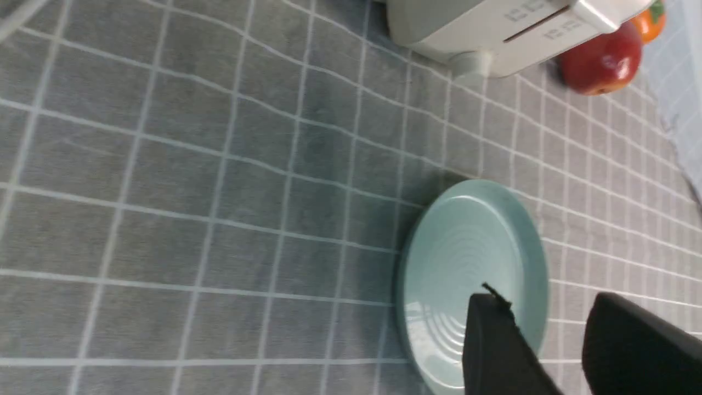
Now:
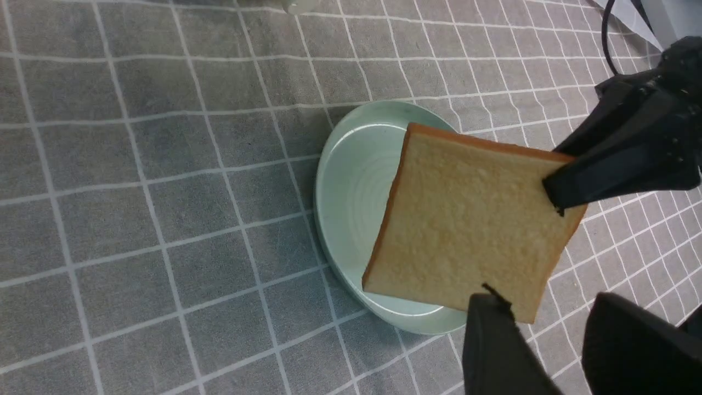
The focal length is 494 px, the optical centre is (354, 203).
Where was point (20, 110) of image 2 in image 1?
[231, 78]
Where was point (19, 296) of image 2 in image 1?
[169, 227]
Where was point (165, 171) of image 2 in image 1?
[307, 172]
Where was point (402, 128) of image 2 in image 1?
[495, 213]
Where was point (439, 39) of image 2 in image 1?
[550, 147]
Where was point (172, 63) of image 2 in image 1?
[347, 86]
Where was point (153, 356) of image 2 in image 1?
[239, 322]
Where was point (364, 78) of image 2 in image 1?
[481, 156]
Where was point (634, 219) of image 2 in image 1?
hidden
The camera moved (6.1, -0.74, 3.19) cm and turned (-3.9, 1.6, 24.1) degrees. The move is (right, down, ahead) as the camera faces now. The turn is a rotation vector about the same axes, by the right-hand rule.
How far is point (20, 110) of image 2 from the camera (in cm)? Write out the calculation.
Match in image 1: (231, 78)
Lens distortion: small
Corrected for the turn = (231, 78) rotated by (3.9, -1.6, -24.1) degrees = (166, 107)
Disparity in x = 166 - 20 = 146 px
Pixels from centre = 166 - 354 = -188 px
Depth = (focal length * move right - pixels from centre * move ahead) / disparity = (494 * 6.1 - (-188) * 3.19) / 146 = (3013.4 - (-599.72)) / 146 = 3613.12 / 146 = 24.7 cm
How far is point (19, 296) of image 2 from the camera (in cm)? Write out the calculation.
Match in image 1: (169, 227)
Lens distortion: small
Corrected for the turn = (169, 227) rotated by (3.9, -1.6, -24.1) degrees = (174, 271)
Disparity in x = 174 - 19 = 155 px
Pixels from centre = 174 - 354 = -180 px
Depth = (focal length * move right - pixels from centre * move ahead) / disparity = (494 * 6.1 - (-180) * 3.19) / 155 = (3013.4 - (-574.2)) / 155 = 3587.6 / 155 = 23.1 cm
